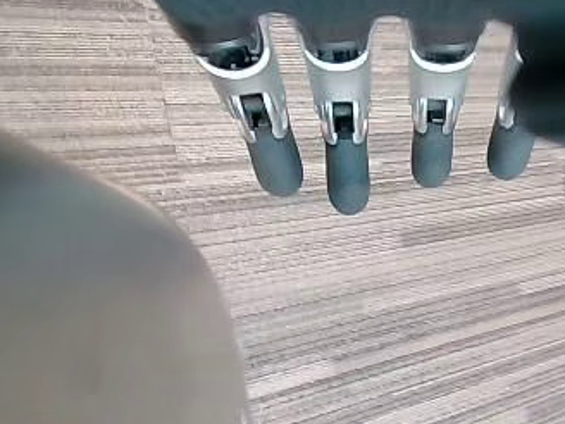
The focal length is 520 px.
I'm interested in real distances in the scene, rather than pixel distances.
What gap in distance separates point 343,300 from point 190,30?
524mm

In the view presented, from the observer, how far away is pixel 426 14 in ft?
0.240

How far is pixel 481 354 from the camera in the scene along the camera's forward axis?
636 millimetres

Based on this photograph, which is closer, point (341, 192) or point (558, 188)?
point (341, 192)

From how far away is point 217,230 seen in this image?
56.4cm

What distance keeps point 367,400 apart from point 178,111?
0.377 m

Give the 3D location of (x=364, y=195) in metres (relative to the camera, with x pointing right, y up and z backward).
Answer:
(0.026, 0.005, -0.166)

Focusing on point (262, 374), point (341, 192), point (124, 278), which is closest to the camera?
point (341, 192)

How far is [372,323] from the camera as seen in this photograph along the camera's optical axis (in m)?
0.601

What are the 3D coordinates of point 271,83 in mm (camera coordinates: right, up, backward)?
(-2, 30, -130)

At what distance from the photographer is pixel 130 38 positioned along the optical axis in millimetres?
576

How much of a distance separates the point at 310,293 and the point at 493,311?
26.3 cm

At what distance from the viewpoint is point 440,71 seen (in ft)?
0.424

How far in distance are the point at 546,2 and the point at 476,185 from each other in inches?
26.79

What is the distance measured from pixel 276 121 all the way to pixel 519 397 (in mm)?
652

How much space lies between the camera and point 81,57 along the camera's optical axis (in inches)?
22.00

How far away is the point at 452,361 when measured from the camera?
0.622 metres

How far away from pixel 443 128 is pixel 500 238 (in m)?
0.584

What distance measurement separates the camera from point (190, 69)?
58.8cm

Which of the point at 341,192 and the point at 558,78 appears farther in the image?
the point at 341,192

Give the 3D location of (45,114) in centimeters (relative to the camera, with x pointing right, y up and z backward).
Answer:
(-21.0, 8.5, -53.9)

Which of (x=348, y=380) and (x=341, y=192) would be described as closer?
(x=341, y=192)

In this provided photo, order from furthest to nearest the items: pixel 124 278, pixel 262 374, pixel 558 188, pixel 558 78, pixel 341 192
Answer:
pixel 558 188 > pixel 262 374 > pixel 124 278 > pixel 341 192 > pixel 558 78
